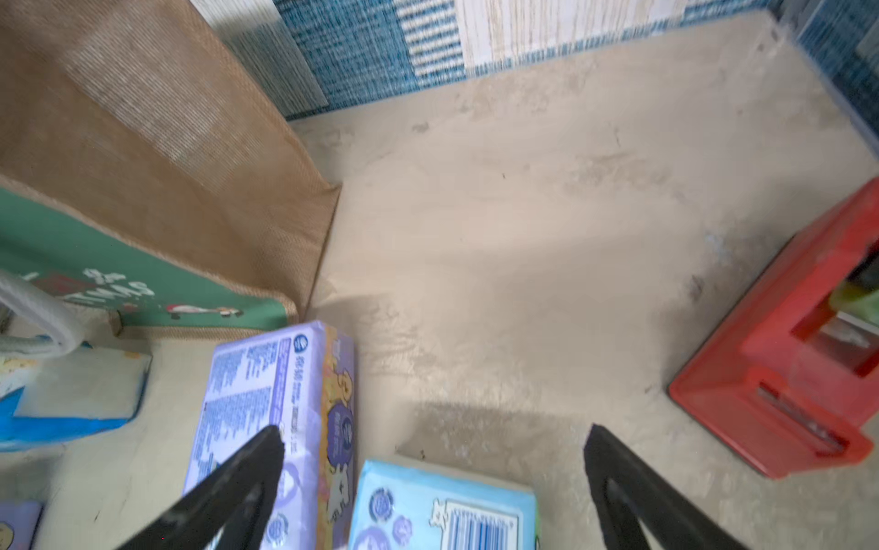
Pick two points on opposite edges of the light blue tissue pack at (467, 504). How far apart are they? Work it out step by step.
Actual span ~ 9.8 cm
Edges: (355, 504), (537, 504)
Apparent span = 537 - 355 = 182 px
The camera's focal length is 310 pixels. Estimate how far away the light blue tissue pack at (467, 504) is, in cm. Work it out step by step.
Distance = focal length * actual span / apparent span = 310 * 9.8 / 182 = 16.7 cm
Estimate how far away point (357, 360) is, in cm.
27.4
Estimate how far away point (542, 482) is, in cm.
20.4
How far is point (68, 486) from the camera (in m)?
0.29
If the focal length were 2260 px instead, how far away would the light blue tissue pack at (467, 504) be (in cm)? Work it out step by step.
Distance = focal length * actual span / apparent span = 2260 * 9.8 / 182 = 121.7 cm
